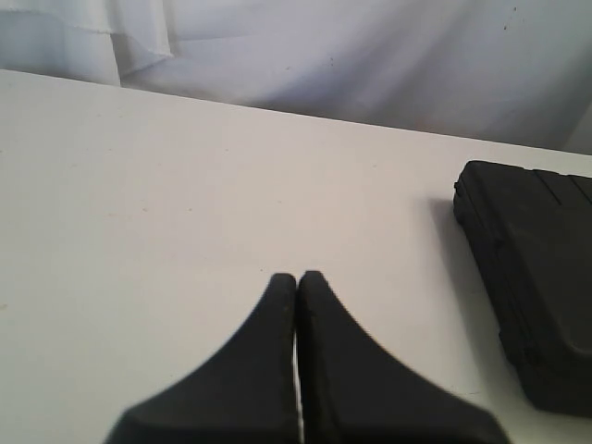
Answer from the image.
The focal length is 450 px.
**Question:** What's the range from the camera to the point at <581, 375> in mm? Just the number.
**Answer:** 274

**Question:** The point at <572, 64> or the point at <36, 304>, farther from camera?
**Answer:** point at <572, 64>

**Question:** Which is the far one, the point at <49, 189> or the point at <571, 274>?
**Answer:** point at <49, 189>

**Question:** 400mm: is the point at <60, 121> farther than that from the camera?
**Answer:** Yes

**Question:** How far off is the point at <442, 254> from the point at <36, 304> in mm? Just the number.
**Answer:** 345

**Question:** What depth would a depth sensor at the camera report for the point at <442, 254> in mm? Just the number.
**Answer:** 436

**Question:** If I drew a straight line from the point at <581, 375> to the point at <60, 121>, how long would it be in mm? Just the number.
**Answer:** 590

